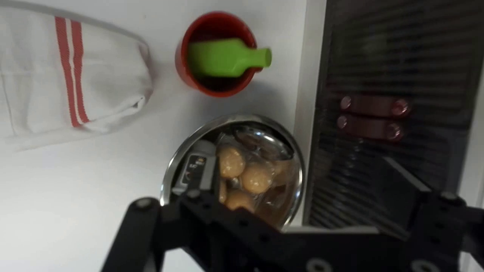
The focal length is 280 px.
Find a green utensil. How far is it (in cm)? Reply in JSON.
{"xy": [221, 57], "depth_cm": 31.5}
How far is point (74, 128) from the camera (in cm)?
32.3
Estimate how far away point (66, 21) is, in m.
0.30
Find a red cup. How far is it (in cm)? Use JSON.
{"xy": [217, 25], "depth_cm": 31.3}
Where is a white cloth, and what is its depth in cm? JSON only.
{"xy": [76, 79], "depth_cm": 30.7}
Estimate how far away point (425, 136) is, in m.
0.27
